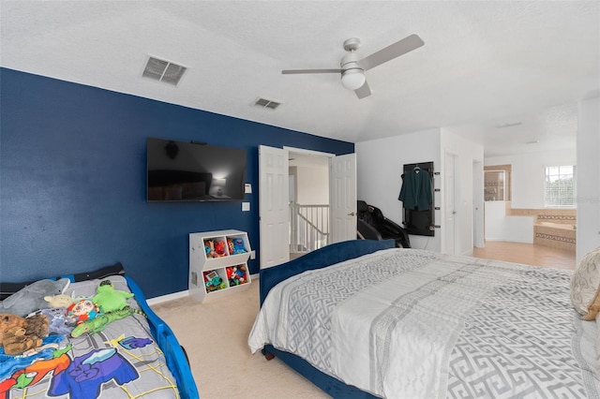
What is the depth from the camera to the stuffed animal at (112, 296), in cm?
174.7
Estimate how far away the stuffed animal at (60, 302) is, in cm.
172.1
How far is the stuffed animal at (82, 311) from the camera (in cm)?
163.0
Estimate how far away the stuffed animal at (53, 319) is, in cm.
152.5
